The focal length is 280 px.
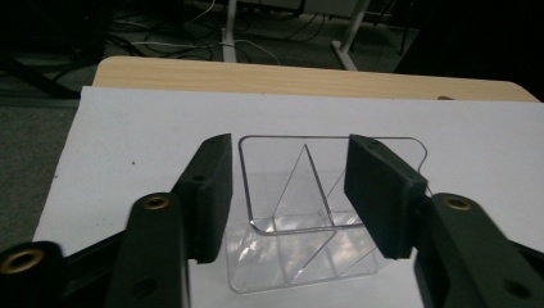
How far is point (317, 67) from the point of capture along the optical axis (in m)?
1.72

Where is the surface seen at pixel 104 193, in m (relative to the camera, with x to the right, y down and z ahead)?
(-0.139, 0.032, 0.229)

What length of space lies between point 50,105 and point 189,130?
1.18 metres

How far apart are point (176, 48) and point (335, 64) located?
0.97 meters

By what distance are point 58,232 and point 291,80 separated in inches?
13.30

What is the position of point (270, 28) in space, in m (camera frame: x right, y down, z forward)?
(-0.016, -0.862, 1.909)

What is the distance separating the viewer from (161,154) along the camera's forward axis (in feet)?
0.87

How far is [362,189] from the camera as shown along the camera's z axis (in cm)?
10.1

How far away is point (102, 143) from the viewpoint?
10.25 inches

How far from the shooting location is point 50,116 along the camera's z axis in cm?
109.8

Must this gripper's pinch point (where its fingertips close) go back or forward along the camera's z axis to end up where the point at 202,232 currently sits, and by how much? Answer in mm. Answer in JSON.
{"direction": "back", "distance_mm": 35}

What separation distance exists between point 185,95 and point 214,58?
4.422ft

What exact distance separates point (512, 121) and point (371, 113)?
10.22 inches

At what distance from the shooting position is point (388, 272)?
23.6 centimetres

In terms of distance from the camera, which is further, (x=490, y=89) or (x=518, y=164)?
(x=490, y=89)

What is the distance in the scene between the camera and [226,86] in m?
0.38

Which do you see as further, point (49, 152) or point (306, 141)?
point (49, 152)

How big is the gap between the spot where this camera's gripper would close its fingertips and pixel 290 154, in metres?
0.07

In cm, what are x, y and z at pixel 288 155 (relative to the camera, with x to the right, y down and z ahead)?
(1.0, 0.1, 18.7)

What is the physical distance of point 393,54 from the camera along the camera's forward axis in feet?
6.70

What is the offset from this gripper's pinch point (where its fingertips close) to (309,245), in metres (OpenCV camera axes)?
(0.011, 0.049, 0.043)

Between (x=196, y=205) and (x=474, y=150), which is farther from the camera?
(x=474, y=150)

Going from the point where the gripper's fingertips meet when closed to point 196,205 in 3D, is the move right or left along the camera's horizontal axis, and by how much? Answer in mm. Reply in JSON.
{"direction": "left", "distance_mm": 30}

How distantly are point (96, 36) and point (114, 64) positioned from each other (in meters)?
1.21

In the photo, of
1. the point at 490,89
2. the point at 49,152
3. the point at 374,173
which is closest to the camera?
the point at 374,173

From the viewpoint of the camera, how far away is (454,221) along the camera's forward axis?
6.5 centimetres

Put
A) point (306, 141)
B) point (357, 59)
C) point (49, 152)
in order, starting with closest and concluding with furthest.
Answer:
point (306, 141), point (49, 152), point (357, 59)
